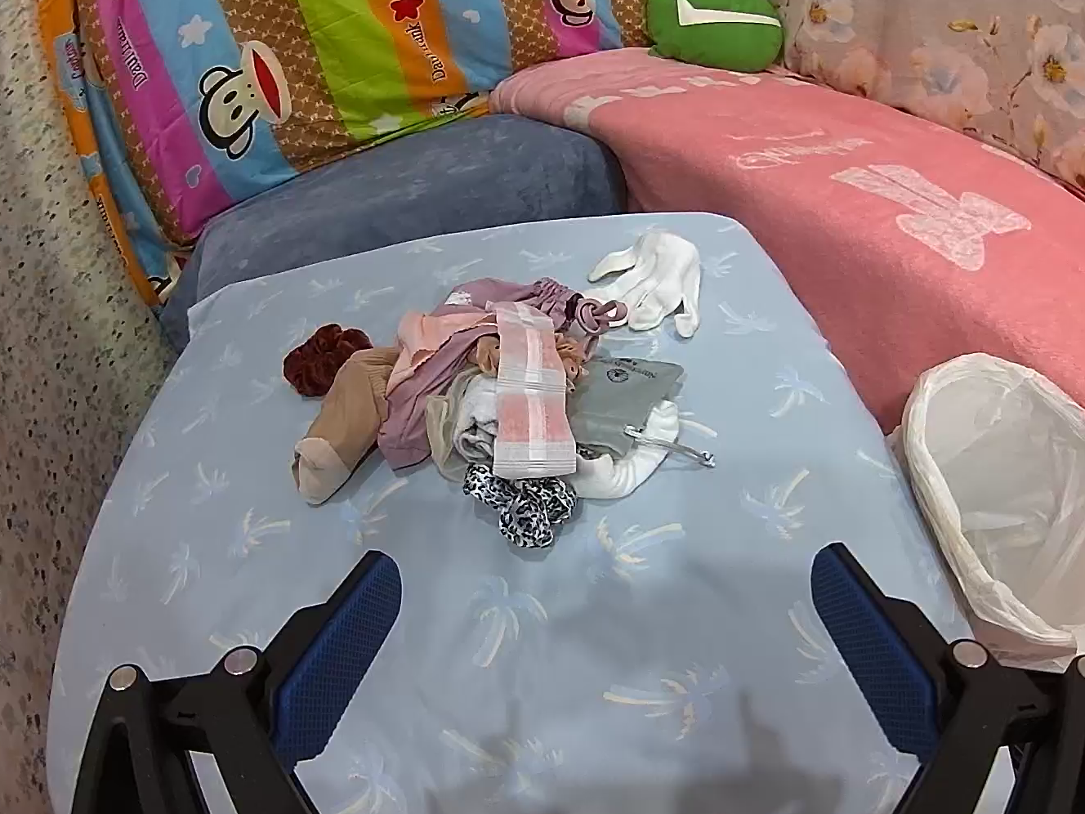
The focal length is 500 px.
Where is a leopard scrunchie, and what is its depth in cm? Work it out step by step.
Position in the image: (522, 505)
Endpoints: (478, 500), (569, 519)
Span in the image = sqrt((569 - 478)^2 + (519 - 500)^2) = 93 px
True span ≈ 5.1 cm
Distance = focal length * true span / span in the image = 500 * 5.1 / 93 = 27.4 cm
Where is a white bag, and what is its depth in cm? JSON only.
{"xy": [1020, 501], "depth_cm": 36.0}
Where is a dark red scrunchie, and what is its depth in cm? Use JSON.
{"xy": [321, 361], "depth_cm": 34.3}
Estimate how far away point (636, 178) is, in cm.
72.5
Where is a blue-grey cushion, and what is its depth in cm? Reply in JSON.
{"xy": [400, 207], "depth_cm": 64.1}
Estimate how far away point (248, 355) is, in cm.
40.7
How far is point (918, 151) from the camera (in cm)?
61.0
